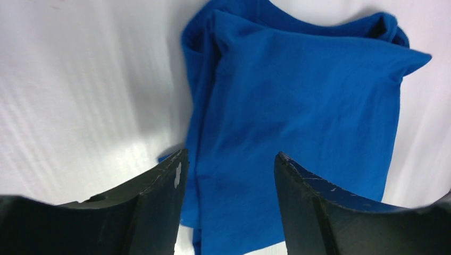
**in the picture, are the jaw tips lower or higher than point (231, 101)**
Lower.

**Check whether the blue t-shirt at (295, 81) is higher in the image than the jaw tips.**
Yes.

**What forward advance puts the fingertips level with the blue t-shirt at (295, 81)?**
About 6.8 cm.

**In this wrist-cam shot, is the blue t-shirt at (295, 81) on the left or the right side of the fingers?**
Right.

